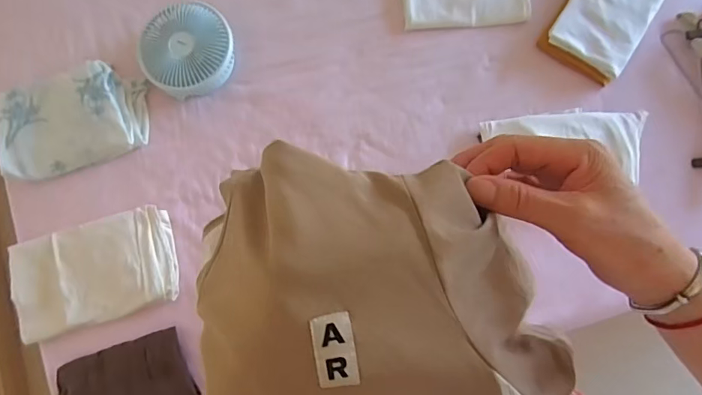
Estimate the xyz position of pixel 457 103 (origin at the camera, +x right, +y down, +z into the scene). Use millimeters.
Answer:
(209, -181, 908)

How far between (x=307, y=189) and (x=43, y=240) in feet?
2.83

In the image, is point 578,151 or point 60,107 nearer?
point 578,151

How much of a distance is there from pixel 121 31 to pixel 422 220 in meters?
0.98

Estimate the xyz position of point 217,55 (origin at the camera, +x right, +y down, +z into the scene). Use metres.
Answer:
(-0.256, -0.271, 0.911)

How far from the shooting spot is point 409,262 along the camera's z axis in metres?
0.23

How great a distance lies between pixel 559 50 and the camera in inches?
35.15

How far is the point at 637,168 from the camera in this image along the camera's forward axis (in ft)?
2.78

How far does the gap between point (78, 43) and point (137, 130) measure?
0.23 meters

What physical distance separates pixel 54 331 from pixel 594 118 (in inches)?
43.45

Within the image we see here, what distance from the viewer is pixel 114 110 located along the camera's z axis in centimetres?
90.5

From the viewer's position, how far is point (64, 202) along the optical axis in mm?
916

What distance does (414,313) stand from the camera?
0.23 meters

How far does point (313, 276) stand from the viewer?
222mm

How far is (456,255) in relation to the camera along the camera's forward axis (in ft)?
0.77

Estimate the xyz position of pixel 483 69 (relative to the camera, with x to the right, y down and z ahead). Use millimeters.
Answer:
(261, -249, 914)

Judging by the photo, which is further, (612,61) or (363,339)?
(612,61)

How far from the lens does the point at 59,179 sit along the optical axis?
928mm

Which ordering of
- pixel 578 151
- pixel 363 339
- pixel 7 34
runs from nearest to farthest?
pixel 363 339
pixel 578 151
pixel 7 34

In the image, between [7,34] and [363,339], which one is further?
[7,34]

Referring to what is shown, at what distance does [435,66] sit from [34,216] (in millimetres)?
840

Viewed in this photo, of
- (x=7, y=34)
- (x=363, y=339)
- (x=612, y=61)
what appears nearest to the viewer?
(x=363, y=339)

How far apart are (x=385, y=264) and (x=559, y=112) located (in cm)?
79.3
